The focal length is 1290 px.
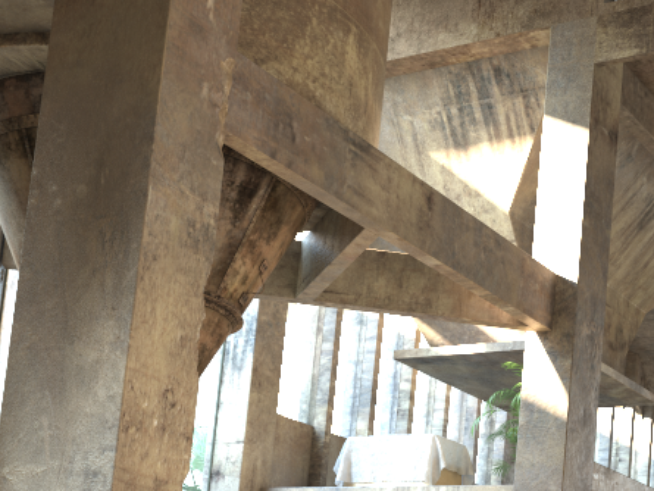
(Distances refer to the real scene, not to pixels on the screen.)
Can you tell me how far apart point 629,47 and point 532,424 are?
14.2ft

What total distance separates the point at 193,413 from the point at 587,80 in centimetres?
825

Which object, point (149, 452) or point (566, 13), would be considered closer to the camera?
point (149, 452)

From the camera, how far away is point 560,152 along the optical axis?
15005 millimetres

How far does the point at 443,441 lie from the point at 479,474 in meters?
47.5

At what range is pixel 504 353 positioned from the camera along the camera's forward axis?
17.2m

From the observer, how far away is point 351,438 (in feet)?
55.1

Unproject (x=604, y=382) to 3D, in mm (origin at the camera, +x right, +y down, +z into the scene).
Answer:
(3903, 1868, 18067)

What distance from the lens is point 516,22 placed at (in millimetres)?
15996

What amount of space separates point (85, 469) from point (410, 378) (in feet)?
38.9

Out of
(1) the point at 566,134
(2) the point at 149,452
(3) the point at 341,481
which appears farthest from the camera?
(3) the point at 341,481

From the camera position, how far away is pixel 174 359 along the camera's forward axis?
27.3ft

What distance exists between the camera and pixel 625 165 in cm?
1787

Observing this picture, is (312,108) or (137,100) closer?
(137,100)

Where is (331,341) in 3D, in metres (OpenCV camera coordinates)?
(0.05, 1.31, 18.08)

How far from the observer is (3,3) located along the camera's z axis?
419 inches

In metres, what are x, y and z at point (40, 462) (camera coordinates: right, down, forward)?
(-1.78, 1.34, 8.21)

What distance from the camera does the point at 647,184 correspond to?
18.4m

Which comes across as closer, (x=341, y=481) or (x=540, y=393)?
(x=540, y=393)

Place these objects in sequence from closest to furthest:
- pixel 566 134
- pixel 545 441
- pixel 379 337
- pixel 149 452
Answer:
pixel 149 452 < pixel 545 441 < pixel 566 134 < pixel 379 337

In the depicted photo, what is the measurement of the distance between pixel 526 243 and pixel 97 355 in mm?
10033

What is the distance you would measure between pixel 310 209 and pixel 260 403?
191 inches

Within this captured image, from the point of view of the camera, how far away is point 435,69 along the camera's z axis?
56.0 ft
